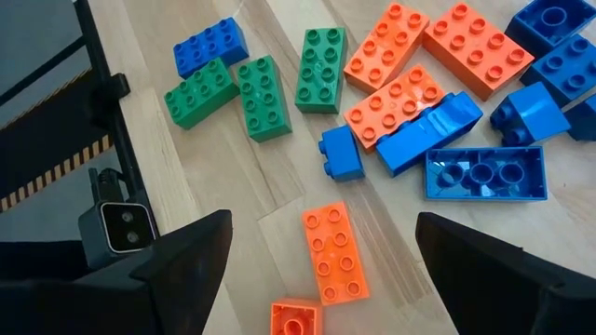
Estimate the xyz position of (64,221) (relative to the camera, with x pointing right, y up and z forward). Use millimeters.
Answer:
(-1111, -244, 1419)

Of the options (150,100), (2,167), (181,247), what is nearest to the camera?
(181,247)

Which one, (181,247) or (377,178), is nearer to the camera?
(181,247)

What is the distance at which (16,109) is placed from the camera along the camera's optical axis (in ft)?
5.562

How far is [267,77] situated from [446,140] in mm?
138

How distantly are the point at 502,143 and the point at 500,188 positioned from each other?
0.032 metres

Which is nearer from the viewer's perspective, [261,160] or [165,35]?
[261,160]

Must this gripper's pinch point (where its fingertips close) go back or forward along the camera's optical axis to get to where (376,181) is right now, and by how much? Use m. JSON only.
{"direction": "forward", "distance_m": 0.111}

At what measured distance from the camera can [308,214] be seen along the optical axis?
209 mm

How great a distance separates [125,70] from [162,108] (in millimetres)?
74

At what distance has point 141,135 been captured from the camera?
0.297 meters

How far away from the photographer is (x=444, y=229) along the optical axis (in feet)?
0.298

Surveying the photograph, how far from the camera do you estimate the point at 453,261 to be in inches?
3.39

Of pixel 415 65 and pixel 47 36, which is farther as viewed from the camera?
pixel 47 36

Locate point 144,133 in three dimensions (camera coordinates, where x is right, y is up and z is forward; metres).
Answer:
(-0.152, 0.035, 0.296)

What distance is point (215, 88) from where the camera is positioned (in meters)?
0.256

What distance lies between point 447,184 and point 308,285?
118 millimetres

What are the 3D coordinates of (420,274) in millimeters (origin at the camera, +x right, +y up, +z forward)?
(80, -70, 201)

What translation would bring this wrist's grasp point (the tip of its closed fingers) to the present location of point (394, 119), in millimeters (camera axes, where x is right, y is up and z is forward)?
(53, 52, 96)

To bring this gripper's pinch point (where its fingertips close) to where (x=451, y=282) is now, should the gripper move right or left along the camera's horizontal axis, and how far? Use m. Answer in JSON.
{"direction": "right", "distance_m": 0.033}

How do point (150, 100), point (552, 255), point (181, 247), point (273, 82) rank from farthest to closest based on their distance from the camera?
point (150, 100), point (273, 82), point (552, 255), point (181, 247)

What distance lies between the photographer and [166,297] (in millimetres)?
64

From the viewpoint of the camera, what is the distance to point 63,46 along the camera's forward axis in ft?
5.493

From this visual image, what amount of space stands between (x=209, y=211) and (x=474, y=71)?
0.736 ft

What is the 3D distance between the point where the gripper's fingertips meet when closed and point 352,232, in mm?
99

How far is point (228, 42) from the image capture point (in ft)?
0.841

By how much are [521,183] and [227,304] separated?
220mm
